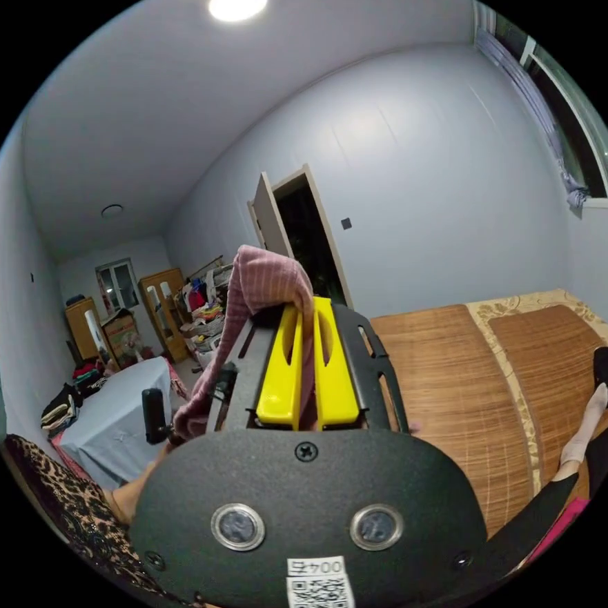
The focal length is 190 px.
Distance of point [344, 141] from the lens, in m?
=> 1.693
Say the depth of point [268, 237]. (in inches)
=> 102.9
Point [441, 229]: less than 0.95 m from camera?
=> No
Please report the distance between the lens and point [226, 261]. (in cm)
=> 332.5
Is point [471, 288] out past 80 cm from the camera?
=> Yes
